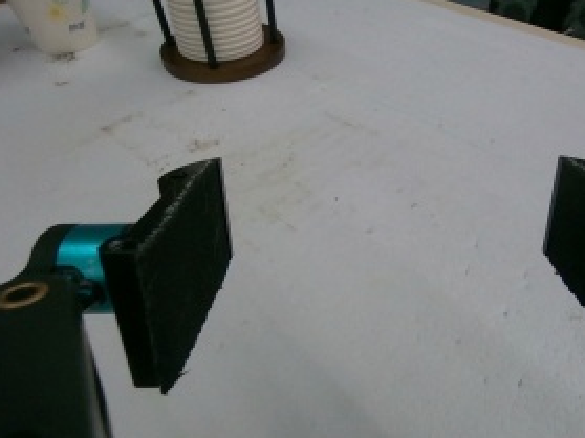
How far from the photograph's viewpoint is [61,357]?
0.06 m

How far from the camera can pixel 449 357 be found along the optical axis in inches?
7.28

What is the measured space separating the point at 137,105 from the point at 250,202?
150mm

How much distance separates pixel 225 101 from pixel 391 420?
0.26 meters

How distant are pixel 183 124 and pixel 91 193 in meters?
0.08

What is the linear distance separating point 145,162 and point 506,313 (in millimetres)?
231

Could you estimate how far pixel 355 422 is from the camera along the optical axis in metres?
0.17

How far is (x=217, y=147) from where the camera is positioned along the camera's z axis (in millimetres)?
309

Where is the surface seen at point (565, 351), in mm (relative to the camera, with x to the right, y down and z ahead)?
(115, 56, 180)

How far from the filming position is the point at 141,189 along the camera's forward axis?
28.4 centimetres

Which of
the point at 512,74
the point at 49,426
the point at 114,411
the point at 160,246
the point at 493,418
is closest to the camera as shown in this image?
the point at 49,426

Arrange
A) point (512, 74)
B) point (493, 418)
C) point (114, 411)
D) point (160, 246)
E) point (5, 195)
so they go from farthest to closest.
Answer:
point (512, 74)
point (5, 195)
point (114, 411)
point (493, 418)
point (160, 246)

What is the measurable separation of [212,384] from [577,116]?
11.79 inches

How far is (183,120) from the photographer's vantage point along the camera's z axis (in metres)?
0.34

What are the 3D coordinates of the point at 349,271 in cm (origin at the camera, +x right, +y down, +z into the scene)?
(2.8, 2.6, 22.3)

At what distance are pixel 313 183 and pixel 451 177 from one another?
84mm

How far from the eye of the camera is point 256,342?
0.20 meters

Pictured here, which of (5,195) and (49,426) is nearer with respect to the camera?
(49,426)

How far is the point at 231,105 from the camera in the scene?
1.146 feet

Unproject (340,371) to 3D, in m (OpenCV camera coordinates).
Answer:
(0.020, 0.062, 0.186)

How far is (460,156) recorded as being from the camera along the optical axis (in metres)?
0.28

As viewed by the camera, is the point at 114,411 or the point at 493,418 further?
the point at 114,411

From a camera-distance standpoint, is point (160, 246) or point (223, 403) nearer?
point (160, 246)
